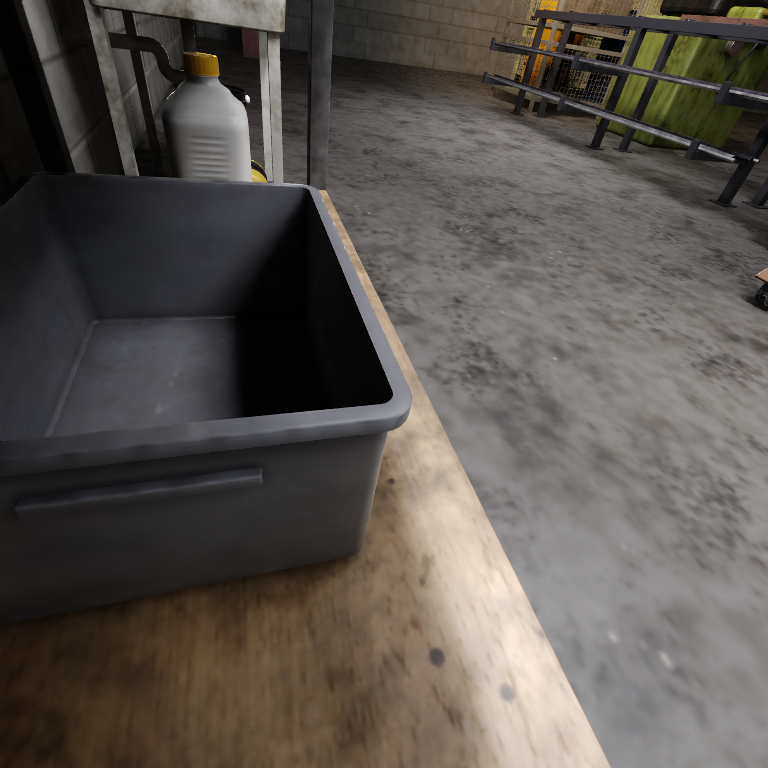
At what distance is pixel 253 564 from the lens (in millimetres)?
325

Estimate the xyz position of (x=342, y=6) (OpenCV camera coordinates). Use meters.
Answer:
(-0.624, -5.680, 6.449)

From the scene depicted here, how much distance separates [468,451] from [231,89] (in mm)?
2018

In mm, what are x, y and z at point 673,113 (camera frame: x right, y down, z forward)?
(2469, -2307, 3656)

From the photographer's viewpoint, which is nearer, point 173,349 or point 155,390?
point 155,390

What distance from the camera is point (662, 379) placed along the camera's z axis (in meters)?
1.064

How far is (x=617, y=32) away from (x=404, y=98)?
229.0 centimetres

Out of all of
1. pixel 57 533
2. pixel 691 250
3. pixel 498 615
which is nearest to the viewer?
pixel 57 533

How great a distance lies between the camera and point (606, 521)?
72.1 centimetres

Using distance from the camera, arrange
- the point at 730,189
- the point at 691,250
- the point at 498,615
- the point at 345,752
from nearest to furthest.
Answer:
the point at 345,752 → the point at 498,615 → the point at 691,250 → the point at 730,189

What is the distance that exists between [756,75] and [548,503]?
495.3 centimetres

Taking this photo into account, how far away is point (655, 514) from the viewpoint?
746 millimetres

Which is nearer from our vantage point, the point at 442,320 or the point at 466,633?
the point at 466,633

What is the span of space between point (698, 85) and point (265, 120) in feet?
7.376

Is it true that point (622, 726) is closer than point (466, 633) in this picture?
No

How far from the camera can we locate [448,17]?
6.878m

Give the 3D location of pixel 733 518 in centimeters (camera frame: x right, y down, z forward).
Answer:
(62.0, 23.9, 76.1)

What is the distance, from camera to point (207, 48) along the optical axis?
525.8 cm

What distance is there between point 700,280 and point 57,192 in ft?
6.258

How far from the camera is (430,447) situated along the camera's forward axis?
0.466 meters

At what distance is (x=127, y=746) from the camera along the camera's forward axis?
25.6 centimetres

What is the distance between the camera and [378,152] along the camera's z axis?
7.971ft

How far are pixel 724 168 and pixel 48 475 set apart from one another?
187.48 inches
